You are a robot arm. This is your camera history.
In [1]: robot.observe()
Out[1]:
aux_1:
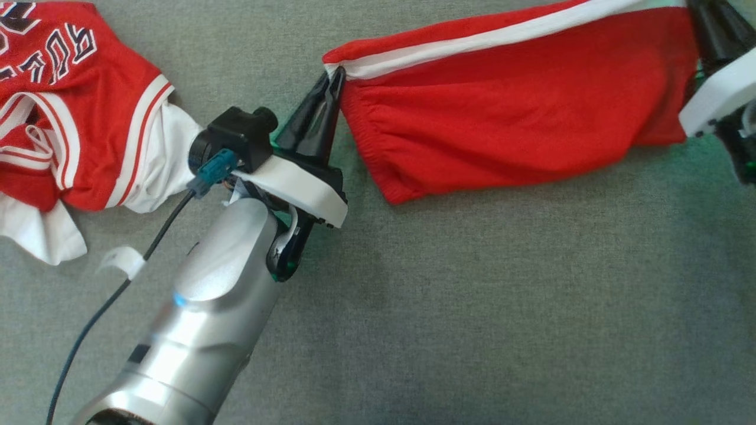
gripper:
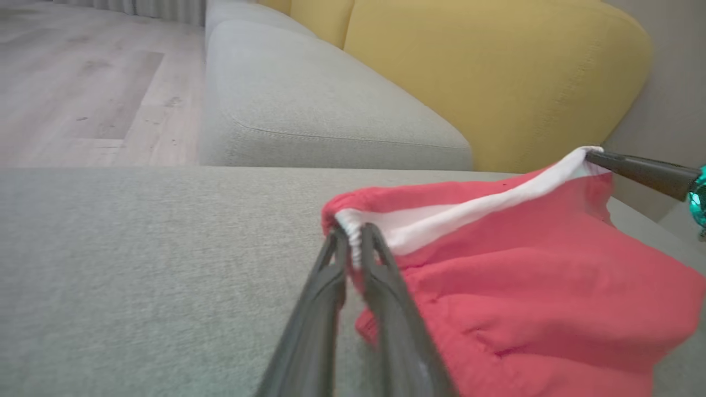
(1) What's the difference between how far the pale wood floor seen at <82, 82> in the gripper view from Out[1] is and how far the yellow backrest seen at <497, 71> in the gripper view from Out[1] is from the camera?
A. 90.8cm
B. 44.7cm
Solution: B
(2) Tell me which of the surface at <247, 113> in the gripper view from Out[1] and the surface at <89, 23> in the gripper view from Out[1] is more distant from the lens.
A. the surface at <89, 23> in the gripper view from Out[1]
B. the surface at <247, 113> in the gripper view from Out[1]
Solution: A
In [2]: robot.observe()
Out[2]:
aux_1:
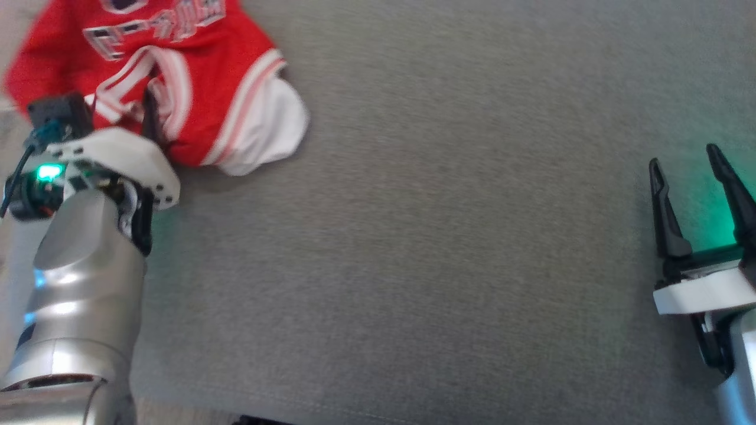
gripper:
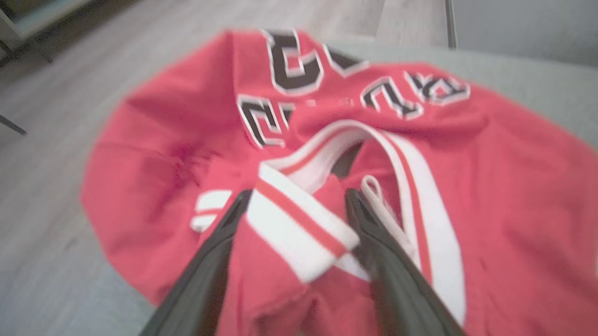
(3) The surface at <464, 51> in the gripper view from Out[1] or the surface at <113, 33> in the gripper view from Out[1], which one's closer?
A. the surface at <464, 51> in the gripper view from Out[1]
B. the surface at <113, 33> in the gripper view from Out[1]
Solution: A
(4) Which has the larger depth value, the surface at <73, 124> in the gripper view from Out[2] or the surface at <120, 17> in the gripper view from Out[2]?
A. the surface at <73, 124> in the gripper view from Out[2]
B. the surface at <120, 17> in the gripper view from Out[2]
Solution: B
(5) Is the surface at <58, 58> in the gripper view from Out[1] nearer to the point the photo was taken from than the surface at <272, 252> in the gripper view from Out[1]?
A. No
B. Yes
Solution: A
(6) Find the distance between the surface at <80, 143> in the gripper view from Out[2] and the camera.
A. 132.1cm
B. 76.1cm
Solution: B
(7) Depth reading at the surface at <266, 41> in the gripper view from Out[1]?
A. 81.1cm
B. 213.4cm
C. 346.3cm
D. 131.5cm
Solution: A
